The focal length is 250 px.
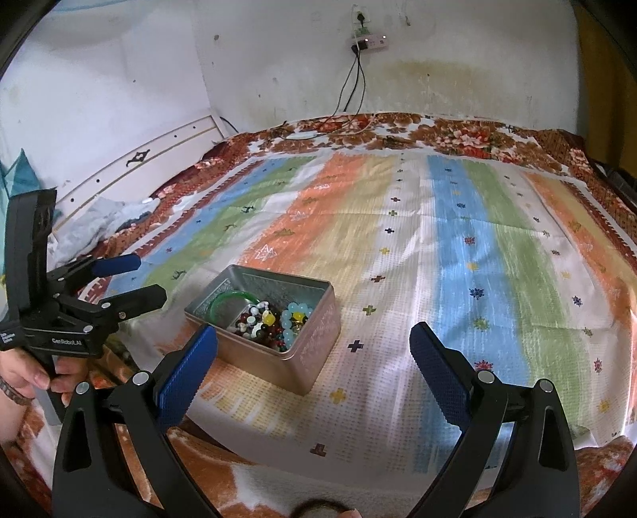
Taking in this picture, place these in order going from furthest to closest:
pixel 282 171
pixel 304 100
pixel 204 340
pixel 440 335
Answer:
pixel 304 100, pixel 282 171, pixel 440 335, pixel 204 340

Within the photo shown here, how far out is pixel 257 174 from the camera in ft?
2.563

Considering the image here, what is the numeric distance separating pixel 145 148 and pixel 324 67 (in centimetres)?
93.7

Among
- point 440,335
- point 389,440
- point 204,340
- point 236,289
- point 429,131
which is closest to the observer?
point 204,340

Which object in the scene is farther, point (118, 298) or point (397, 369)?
point (397, 369)

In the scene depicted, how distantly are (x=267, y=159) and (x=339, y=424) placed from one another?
0.939 m

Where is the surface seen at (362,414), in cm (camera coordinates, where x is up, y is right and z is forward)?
(-13.4, 3.9, 18.1)

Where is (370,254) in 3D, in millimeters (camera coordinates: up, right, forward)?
(11, 81, 367)

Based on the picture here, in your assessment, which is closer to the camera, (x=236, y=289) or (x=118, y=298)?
(x=118, y=298)

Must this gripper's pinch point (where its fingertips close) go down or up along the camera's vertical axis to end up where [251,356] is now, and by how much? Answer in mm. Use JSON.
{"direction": "down", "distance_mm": 48}

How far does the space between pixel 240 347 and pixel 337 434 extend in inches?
4.49

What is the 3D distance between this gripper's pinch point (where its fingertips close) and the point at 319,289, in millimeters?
115

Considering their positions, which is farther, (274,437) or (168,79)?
(168,79)

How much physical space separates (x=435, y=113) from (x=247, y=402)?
1219 mm

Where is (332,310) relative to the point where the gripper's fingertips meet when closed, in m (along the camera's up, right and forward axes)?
(-0.011, 0.013, 0.106)

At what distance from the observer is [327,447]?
0.162 m

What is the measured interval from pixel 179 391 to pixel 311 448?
15.3cm

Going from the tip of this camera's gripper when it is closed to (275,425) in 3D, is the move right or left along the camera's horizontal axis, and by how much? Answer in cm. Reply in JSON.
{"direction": "left", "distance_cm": 3.9}

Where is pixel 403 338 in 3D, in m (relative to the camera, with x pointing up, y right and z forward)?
(-0.080, 0.090, 0.238)

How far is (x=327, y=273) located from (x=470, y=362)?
0.225 m

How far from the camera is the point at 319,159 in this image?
0.765 m

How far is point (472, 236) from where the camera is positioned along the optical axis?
355 millimetres

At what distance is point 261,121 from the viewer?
1.206 meters

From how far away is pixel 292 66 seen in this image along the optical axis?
935 mm

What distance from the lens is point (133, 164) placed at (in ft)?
2.673

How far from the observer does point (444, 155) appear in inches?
26.51

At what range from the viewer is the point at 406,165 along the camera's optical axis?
2.057 ft
